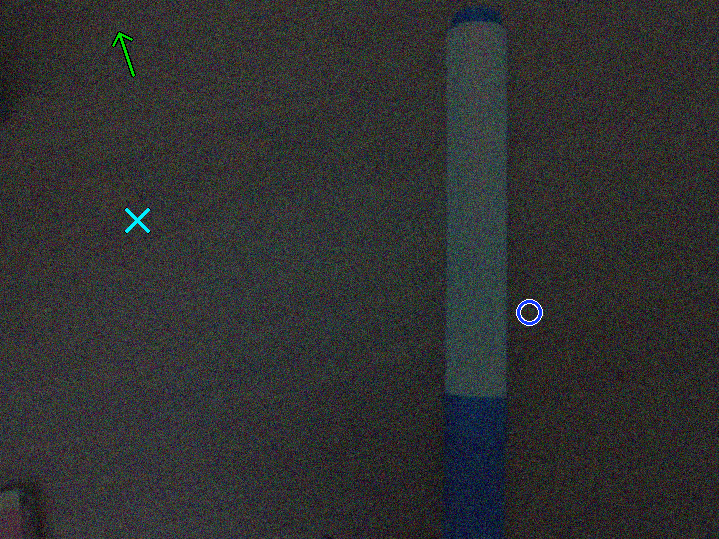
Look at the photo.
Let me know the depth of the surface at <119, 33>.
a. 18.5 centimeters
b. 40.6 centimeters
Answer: a
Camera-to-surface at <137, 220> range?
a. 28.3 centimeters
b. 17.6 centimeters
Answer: b
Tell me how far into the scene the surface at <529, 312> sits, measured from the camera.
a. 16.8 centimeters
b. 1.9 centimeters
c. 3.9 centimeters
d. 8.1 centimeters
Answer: a
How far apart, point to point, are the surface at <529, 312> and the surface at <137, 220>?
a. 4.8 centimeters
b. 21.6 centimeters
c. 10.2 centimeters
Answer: c
